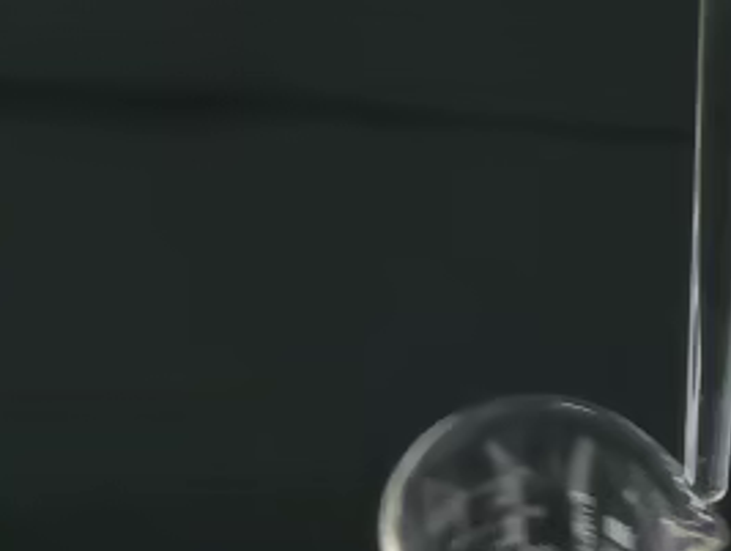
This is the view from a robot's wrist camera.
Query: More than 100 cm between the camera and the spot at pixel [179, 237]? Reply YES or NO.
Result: NO
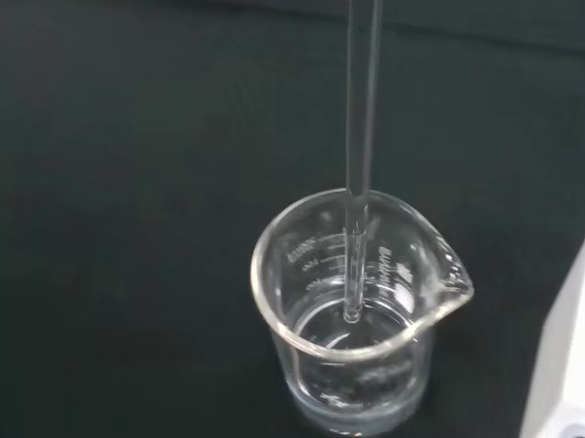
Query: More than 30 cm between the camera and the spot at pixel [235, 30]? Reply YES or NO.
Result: YES
